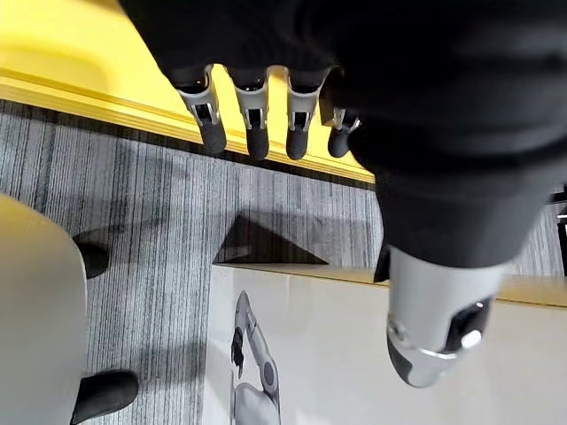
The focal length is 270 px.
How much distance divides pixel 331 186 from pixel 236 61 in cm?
73.6

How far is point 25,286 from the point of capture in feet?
0.342

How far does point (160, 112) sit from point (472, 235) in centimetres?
37.1

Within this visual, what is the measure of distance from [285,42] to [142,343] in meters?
0.653

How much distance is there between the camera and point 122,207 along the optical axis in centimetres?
55.3

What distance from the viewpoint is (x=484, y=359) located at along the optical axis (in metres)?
0.167

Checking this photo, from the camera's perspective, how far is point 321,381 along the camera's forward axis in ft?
0.935

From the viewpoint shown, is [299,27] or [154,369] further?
[154,369]

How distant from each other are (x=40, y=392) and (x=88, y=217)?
0.528m

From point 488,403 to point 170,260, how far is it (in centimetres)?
57.5

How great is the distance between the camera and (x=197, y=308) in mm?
603

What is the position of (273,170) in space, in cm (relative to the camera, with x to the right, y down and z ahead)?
(-4.4, -12.9, 71.2)

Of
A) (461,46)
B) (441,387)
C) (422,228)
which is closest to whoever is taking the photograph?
(461,46)

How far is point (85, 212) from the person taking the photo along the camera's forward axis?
1.718ft

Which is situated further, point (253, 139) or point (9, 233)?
point (253, 139)

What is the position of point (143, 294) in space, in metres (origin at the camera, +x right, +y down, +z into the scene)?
(-0.309, 0.160, 0.562)

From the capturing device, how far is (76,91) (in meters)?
0.291

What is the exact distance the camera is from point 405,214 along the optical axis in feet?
0.212

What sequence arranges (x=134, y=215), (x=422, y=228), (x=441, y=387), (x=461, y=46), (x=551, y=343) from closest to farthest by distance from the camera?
(x=461, y=46)
(x=422, y=228)
(x=551, y=343)
(x=441, y=387)
(x=134, y=215)

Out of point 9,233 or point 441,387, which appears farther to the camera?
point 441,387

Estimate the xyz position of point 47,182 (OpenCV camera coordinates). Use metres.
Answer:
(-0.457, -0.067, 0.502)

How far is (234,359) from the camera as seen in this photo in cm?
46.6

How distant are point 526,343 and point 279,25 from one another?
20.1 cm
